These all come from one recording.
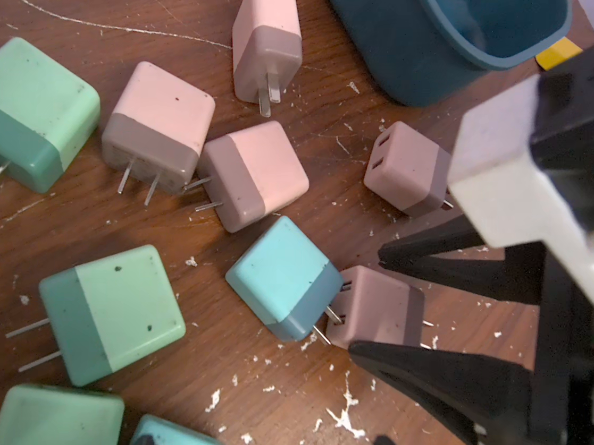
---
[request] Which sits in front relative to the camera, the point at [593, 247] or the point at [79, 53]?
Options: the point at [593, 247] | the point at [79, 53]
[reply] the point at [593, 247]
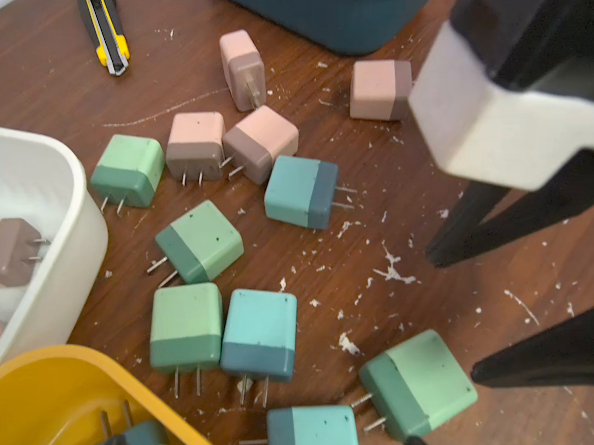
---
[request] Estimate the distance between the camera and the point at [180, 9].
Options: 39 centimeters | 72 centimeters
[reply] 39 centimeters
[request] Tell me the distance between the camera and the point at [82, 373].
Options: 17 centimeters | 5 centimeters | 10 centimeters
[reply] 17 centimeters
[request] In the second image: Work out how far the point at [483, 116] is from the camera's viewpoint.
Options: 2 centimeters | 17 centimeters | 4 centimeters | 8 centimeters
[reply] 8 centimeters
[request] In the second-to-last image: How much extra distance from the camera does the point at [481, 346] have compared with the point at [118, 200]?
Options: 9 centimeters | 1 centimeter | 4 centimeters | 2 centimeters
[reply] 9 centimeters
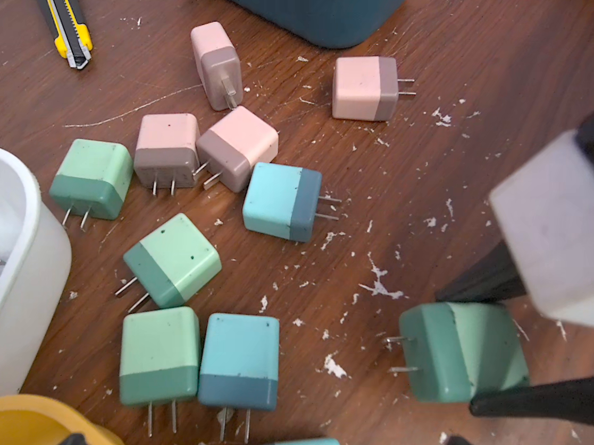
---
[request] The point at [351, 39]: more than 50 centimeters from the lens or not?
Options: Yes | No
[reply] No
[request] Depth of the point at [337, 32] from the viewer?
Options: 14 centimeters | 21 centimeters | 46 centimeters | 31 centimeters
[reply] 31 centimeters
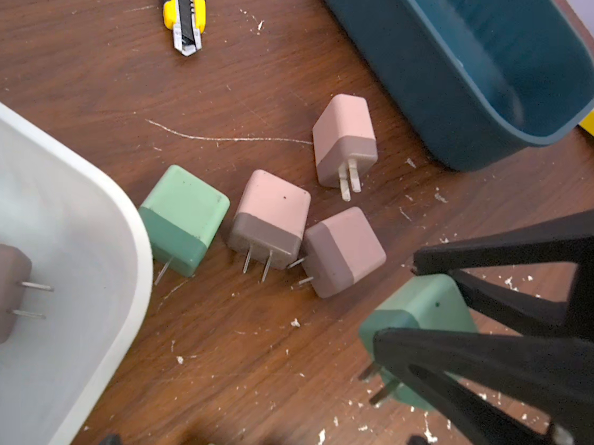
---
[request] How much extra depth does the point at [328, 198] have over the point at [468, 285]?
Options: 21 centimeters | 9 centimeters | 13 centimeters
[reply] 9 centimeters
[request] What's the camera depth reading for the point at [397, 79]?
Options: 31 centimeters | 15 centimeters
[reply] 31 centimeters
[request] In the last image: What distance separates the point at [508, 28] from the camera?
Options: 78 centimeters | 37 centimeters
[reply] 37 centimeters
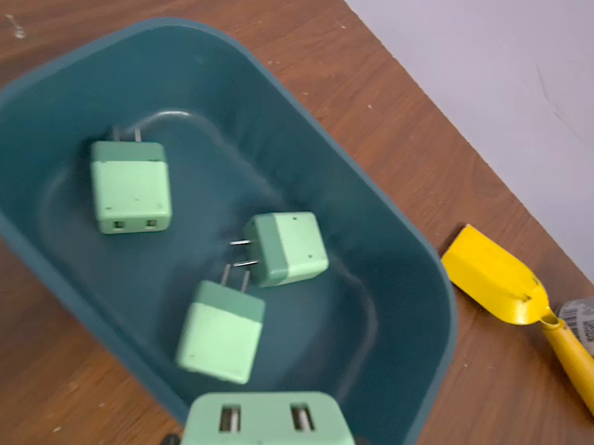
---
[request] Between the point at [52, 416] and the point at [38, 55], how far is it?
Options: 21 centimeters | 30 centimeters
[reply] 21 centimeters
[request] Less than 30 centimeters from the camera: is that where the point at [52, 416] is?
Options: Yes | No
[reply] Yes
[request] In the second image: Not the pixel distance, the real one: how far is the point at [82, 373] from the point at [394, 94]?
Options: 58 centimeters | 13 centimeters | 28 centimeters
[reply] 28 centimeters
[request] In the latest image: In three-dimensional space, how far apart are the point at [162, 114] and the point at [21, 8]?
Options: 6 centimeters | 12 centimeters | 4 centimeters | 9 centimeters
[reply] 12 centimeters
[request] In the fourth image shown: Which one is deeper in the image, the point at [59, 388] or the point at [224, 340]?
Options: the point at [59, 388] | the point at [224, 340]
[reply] the point at [224, 340]
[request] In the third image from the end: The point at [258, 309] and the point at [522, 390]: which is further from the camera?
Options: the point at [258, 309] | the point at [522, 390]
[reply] the point at [258, 309]
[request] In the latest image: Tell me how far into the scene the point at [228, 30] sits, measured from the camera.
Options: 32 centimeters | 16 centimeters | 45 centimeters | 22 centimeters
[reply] 32 centimeters
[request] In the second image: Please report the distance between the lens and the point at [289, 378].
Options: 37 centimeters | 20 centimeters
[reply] 20 centimeters
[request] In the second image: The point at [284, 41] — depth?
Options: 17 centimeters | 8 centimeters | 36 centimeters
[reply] 36 centimeters
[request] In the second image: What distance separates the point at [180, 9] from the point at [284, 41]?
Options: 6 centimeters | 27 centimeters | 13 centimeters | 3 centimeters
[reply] 13 centimeters
